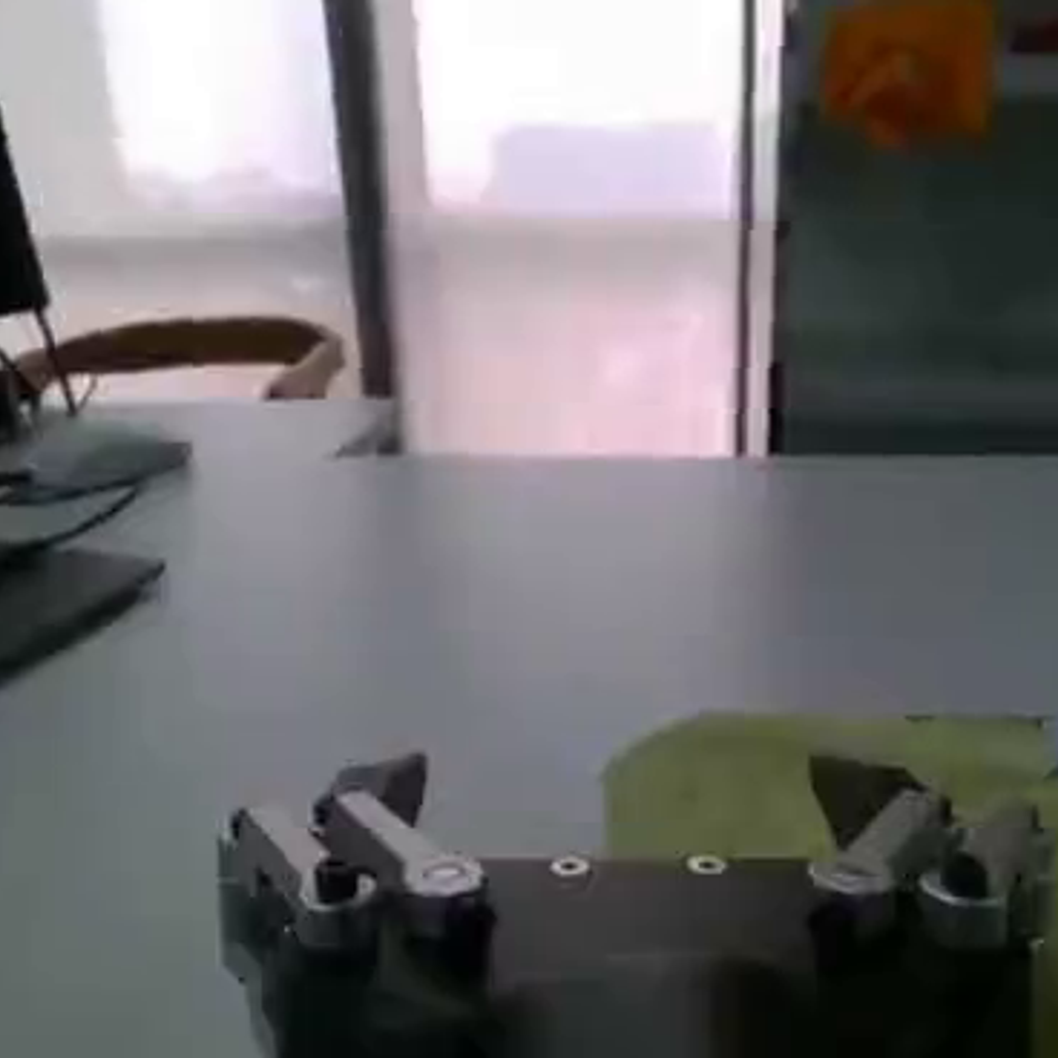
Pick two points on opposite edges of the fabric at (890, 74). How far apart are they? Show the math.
Physical size ≈ 18.0 cm
Opposite edges: (823, 74), (993, 74)
Size in pixels = 993 - 823 = 170 px
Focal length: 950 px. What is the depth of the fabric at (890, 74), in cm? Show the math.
Distance from the camera = focal length × physical size / size in pixels = 950 × 18.0 / 170 = 100.6 cm
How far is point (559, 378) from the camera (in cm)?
179.9
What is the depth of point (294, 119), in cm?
172.6
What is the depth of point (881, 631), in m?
0.40
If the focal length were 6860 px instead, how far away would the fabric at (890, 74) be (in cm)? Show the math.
Distance from the camera = focal length × physical size / size in pixels = 6860 × 18.0 / 170 = 726.4 cm
